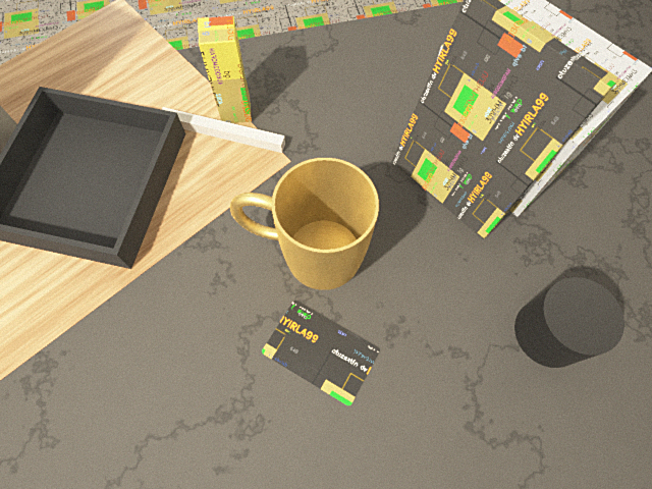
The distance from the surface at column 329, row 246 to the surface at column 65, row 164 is 0.271 m.
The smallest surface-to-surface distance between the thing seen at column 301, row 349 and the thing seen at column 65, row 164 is 0.140 m.
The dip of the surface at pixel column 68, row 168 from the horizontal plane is 0 degrees.
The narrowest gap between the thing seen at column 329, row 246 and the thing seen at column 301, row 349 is 0.016 m.
